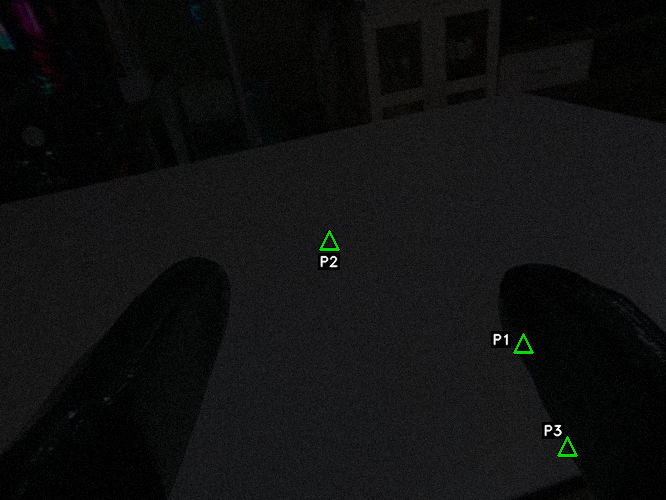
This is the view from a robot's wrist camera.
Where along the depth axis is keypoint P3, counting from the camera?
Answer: 0.082 m
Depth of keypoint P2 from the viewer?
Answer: 0.437 m
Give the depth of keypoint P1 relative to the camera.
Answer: 0.094 m
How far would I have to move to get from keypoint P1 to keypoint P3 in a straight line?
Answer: 0.021 m
